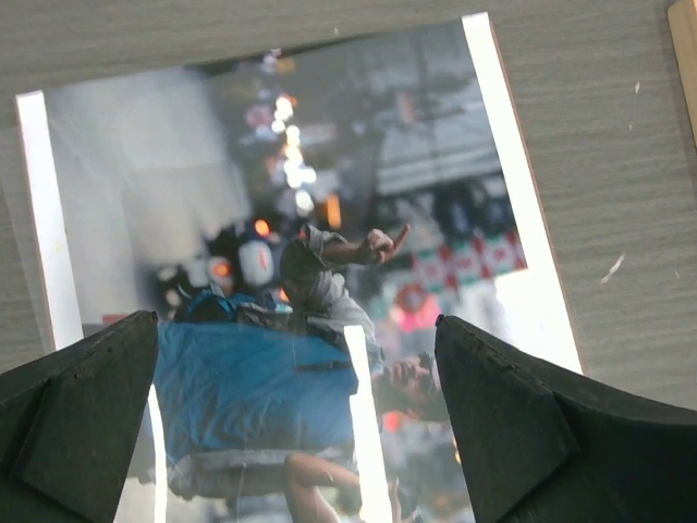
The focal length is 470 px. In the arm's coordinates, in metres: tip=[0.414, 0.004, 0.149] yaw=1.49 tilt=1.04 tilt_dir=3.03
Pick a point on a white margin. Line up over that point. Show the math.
White margin: at (477, 24)
Going straight down, the gripper lands at: (288, 330)
Error right in the image ≈ 0.122 m
Error up in the image ≈ 0.194 m
Image right, in the arm's axes = (cos(yaw), sin(yaw)) = (cos(1.49), sin(1.49)) = (0.081, 0.997)
Image up, in the arm's axes = (-sin(yaw), cos(yaw)) = (-0.997, 0.081)
Move = error right · image right + error up · image up = 0.122 · (0.081, 0.997) + 0.194 · (-0.997, 0.081) = (-0.184, 0.137) m
Goal = tip + move = (0.414, 0.004) + (-0.184, 0.137) = (0.230, 0.141) m
Length of the move = √((-0.184)² + 0.137²) = 0.229 m
Lined up already (within 0.02 m)? 0.229 ≥ 0.02, so no
